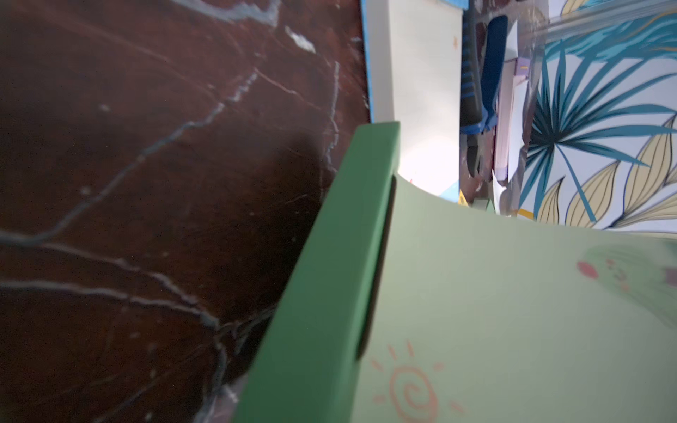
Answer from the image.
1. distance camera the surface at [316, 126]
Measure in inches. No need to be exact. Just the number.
4
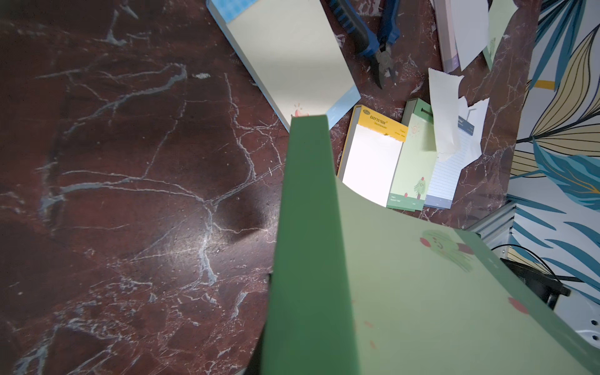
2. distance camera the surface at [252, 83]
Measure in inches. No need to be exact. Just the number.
8
